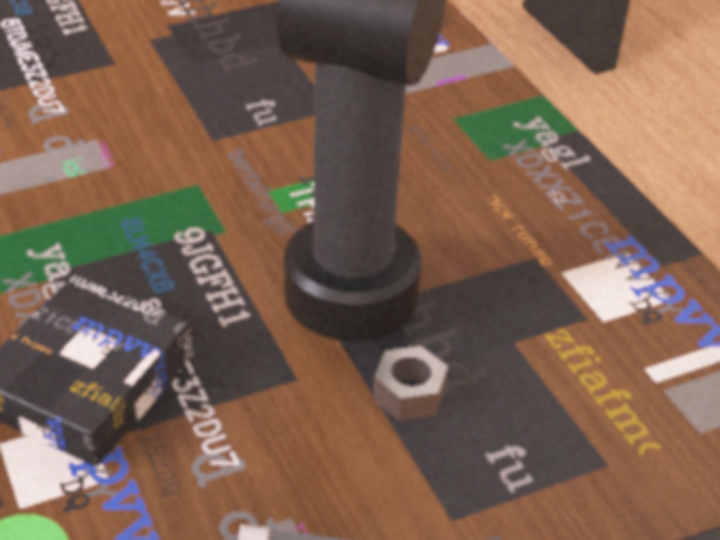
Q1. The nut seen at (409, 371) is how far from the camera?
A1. 623mm.

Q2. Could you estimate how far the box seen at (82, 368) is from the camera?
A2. 589mm.

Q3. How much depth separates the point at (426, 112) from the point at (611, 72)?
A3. 1355mm.

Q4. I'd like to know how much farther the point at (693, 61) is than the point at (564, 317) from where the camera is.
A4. 1524mm.

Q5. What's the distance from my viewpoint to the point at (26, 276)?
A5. 674mm.

